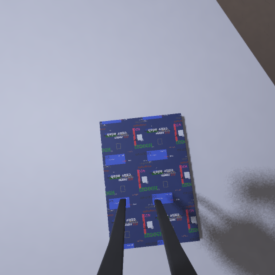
Prompt: Tell me the distance from the viewpoint to pixel <162, 266>. Give it in cm. Round it. Tell me briefly.
Response: 25 cm.

Prompt: Calculate the distance from the book at <147, 176> to pixel <187, 99>. Give it in cm. Round it. Tell me briefly.
Response: 15 cm or so.

Prompt: What's the depth to the book at <147, 176>, in cm? Round it. Tell me briefly.
Response: 25 cm or so.

Prompt: Compared with pixel <189, 68>, is pixel <179, 191> farther from the camera?
Response: no

